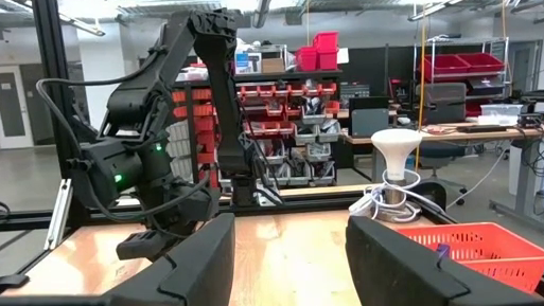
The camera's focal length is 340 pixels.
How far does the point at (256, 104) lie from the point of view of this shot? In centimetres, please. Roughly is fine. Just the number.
231
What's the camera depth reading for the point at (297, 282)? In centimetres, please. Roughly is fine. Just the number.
47
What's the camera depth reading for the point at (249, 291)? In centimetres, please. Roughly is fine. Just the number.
45
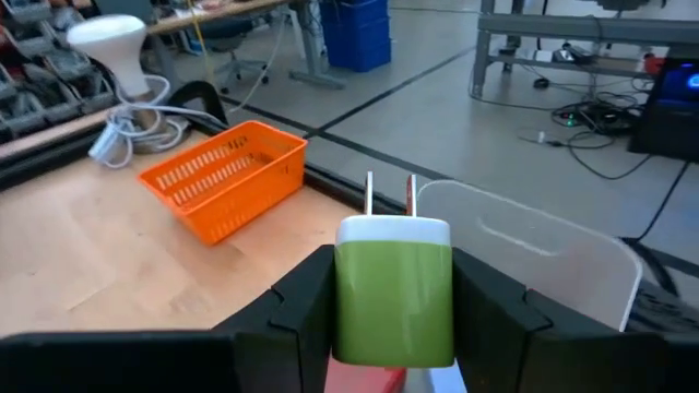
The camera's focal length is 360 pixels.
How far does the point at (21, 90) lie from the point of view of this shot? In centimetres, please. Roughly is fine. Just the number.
161
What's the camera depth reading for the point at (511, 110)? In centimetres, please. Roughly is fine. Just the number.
244
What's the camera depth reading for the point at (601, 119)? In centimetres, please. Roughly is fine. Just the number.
222
